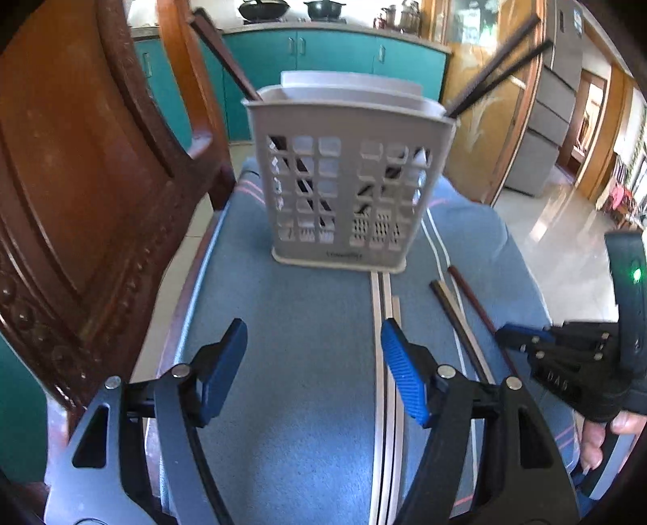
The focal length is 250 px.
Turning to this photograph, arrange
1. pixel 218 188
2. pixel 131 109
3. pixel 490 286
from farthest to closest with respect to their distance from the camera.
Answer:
pixel 218 188, pixel 490 286, pixel 131 109

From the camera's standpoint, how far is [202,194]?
0.696ft

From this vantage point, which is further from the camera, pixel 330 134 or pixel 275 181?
pixel 275 181

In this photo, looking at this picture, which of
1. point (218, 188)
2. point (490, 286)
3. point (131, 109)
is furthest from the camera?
point (218, 188)

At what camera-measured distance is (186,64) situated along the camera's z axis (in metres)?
0.172

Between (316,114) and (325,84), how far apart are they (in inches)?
2.95

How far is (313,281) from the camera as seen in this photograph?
228 millimetres

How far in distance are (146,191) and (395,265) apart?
224 millimetres

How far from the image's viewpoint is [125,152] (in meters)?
0.116

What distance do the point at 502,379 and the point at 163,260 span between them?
0.292m

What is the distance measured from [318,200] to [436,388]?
15.1cm

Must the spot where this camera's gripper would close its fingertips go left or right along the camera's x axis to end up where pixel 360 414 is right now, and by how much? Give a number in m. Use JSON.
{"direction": "right", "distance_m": 0.034}

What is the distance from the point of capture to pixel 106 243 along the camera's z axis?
0.338 feet

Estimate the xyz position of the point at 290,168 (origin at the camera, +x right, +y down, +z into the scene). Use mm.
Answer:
(-15, -64, 165)

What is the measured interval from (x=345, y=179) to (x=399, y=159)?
0.133 ft

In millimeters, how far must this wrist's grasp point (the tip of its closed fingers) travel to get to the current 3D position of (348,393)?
73

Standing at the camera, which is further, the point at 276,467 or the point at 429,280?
the point at 429,280

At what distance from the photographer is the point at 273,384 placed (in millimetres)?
163

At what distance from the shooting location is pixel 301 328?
0.644ft

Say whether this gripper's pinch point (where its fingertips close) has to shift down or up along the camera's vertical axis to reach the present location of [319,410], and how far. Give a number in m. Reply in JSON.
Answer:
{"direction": "down", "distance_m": 0.070}

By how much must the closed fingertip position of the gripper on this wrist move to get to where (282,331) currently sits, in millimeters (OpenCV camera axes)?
(-24, 23, 63)

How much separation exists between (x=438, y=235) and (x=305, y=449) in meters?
0.257

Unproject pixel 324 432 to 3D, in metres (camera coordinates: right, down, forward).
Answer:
(0.008, 0.117, 0.140)

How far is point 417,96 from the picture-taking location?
0.164 metres

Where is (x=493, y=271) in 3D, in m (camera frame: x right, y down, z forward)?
(0.204, 0.013, 0.227)

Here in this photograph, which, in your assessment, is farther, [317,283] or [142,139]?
[317,283]

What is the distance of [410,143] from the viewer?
13.8 centimetres
